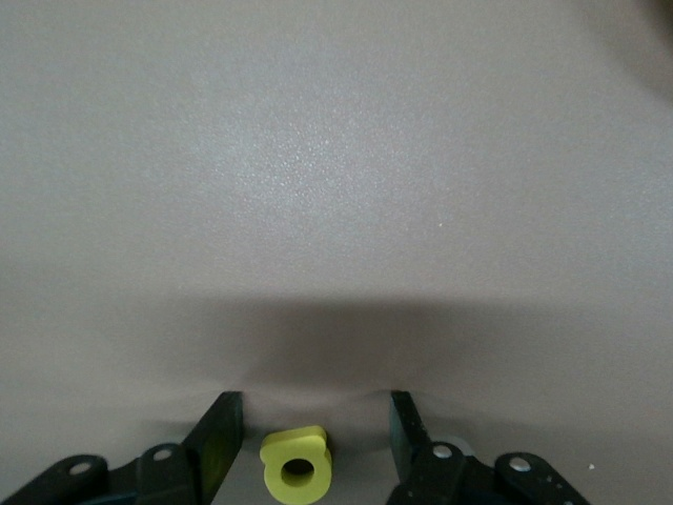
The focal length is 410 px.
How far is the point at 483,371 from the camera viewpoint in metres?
0.15

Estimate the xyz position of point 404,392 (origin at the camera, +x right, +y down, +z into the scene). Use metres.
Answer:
(0.024, 0.050, 0.151)

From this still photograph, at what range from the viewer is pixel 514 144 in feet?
0.48

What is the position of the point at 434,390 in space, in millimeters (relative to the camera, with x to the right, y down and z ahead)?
(35, 49, 150)

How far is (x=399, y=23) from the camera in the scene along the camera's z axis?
146 mm

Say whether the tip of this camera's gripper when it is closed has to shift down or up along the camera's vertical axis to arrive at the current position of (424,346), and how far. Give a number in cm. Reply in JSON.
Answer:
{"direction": "up", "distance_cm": 2.9}

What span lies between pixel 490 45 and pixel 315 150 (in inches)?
2.90

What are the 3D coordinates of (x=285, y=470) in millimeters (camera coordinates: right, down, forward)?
(-20, 79, 150)

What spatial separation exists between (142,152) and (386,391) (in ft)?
0.41

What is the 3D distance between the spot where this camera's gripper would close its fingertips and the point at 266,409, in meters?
0.02

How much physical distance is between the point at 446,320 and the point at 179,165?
4.44 inches

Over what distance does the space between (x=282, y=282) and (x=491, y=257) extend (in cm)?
7.7

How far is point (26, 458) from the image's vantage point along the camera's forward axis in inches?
5.98

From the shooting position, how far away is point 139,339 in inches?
5.91

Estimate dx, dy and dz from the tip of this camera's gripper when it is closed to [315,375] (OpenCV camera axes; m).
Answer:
(0.002, -0.019, -0.014)

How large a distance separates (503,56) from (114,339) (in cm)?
17.6

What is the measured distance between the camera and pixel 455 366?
150 mm

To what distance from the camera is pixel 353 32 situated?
14.6 cm

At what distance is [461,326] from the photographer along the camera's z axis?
149 millimetres

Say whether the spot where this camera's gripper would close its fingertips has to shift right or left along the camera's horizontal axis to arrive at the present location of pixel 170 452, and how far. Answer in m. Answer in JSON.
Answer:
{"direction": "left", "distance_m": 0.036}

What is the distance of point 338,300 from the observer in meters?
0.15

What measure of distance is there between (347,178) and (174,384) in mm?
100
